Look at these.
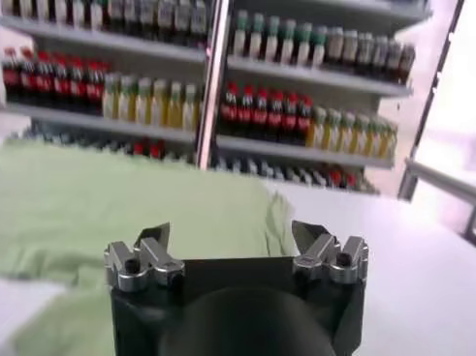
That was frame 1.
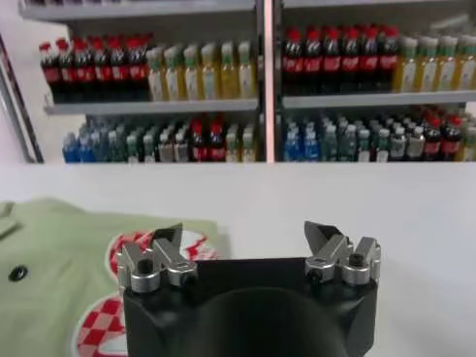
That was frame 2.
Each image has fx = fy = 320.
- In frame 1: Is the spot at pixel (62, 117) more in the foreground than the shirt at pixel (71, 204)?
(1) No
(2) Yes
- 1
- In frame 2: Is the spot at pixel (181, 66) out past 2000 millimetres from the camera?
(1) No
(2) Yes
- 1
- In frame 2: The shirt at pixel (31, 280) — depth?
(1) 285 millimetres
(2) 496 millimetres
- 1
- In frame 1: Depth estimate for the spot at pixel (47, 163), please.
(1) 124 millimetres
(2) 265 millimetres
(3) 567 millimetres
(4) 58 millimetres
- 3
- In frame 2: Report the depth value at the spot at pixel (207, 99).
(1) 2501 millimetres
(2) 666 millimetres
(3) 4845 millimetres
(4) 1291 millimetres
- 4
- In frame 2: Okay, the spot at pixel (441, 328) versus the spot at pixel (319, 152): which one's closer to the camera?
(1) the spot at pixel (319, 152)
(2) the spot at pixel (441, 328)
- 2
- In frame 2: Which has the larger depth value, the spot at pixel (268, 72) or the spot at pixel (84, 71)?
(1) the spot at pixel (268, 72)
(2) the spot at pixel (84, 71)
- 2
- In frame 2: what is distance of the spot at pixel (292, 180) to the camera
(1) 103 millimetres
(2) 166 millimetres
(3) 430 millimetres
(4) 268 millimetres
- 3
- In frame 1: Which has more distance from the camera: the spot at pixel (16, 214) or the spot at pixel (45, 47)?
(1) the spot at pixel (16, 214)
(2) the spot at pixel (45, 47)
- 2
